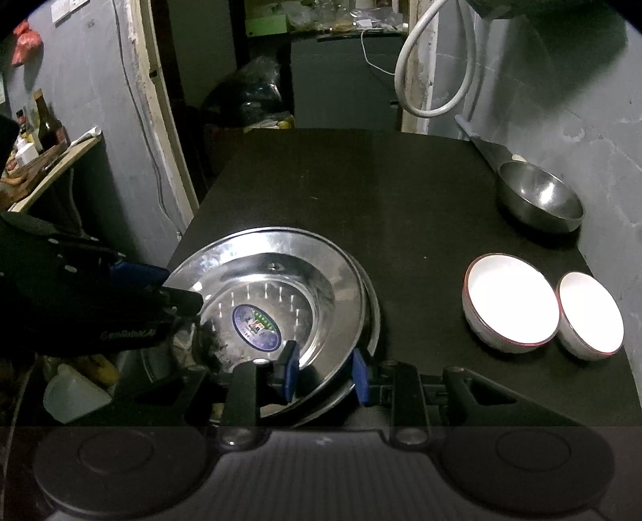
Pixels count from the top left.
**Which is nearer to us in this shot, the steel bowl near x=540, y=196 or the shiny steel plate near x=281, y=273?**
the shiny steel plate

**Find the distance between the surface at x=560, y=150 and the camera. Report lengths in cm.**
29.7 centimetres

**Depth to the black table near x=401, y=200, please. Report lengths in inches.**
13.2 inches

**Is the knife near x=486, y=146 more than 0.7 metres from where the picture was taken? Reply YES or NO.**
NO

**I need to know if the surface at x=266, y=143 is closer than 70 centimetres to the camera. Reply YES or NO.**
YES

